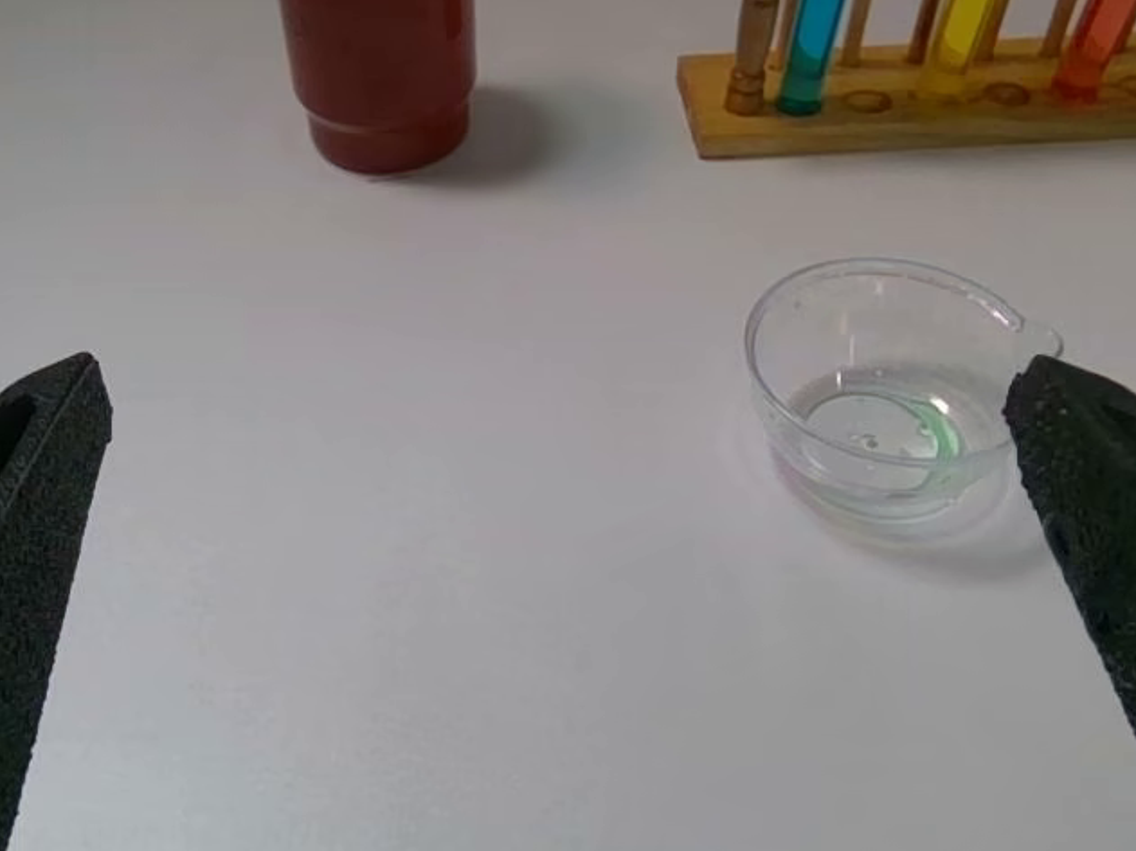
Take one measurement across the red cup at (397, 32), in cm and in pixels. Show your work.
True size ≈ 7.3 cm
Endpoints: (285, 32), (472, 32)
Apparent size = 472 − 285 = 187 px
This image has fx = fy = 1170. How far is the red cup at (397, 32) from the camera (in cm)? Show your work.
Distance from the camera = focal length × true size ÷ apparent size = 1170 × 7.3 ÷ 187 = 45.7 cm
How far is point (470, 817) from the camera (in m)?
0.298
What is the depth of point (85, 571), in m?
0.358
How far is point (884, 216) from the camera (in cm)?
45.5
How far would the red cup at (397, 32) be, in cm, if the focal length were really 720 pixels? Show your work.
Distance from the camera = focal length × true size ÷ apparent size = 720 × 7.3 ÷ 187 = 28.1 cm
